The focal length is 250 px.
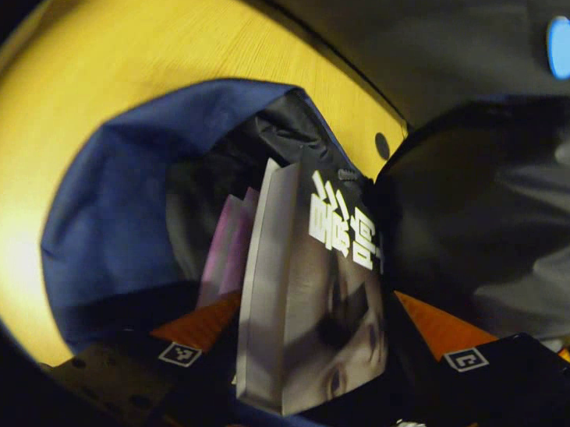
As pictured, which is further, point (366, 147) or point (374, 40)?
point (366, 147)

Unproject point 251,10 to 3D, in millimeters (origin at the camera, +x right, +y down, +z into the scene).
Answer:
(-57, -278, 208)

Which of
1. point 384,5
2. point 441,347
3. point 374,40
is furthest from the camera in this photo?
point 374,40

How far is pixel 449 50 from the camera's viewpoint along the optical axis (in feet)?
0.646

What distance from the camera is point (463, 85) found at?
0.256 m

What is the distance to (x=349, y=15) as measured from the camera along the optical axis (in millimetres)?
192

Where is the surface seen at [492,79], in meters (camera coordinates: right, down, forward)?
(0.292, -0.217, 0.213)

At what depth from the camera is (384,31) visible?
204mm

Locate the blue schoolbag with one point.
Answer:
(109, 219)

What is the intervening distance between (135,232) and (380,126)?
0.427 meters

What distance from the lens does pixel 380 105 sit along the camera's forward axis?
405 millimetres

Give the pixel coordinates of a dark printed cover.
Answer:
(313, 296)

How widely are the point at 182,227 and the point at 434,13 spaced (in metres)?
0.338

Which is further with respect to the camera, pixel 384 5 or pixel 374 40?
pixel 374 40

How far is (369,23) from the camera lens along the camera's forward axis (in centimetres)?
19.7

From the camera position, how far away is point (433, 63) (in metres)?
0.235

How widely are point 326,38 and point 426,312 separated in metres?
0.364

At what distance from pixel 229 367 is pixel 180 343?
0.073 ft

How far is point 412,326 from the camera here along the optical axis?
3.83 inches

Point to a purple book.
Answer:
(221,246)
